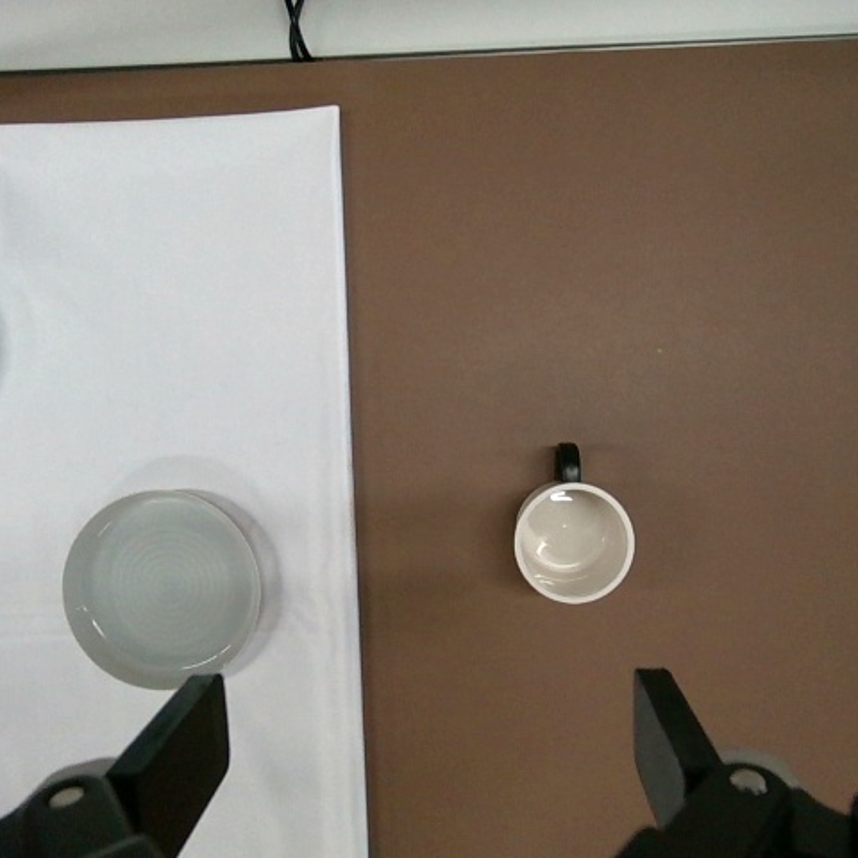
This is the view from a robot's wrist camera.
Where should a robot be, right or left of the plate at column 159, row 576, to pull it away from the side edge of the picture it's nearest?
right
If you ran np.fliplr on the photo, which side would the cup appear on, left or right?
left
